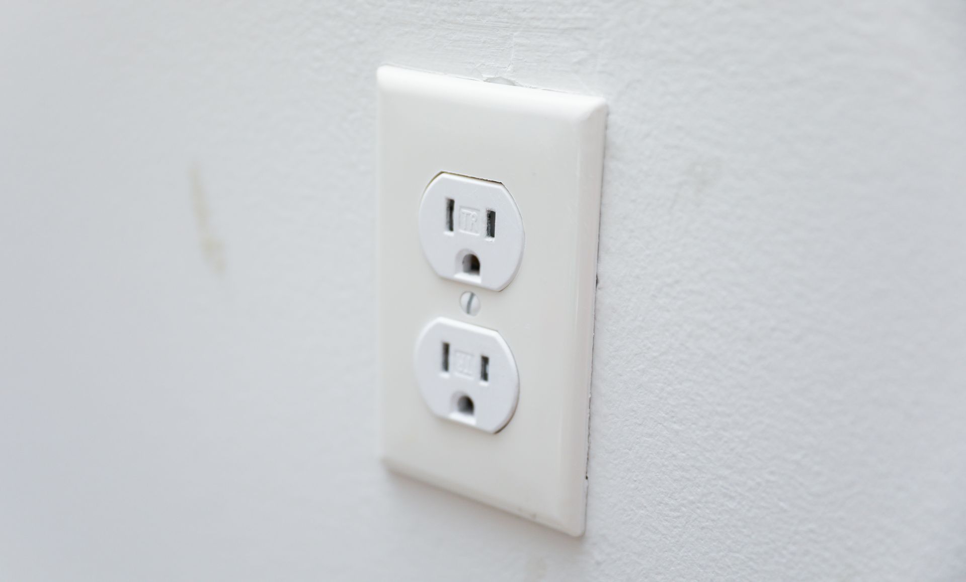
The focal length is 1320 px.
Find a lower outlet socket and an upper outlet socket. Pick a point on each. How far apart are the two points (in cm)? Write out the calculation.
Lower outlet socket: at (467, 373), depth ≈ 35.2 cm
Upper outlet socket: at (471, 231), depth ≈ 34.2 cm
Difference in the image plane ≈ 3.8 cm
Depth difference = 35.2 − 34.2 = 1.0 cm
Total distance = √(difference in the image plane² + depth difference²) = √(3.8² + 1.0²) = 3.9 cm
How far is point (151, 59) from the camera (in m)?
0.408
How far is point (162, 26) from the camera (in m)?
0.402
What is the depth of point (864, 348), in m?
0.300
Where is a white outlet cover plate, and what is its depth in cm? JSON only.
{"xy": [519, 314], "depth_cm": 34.0}
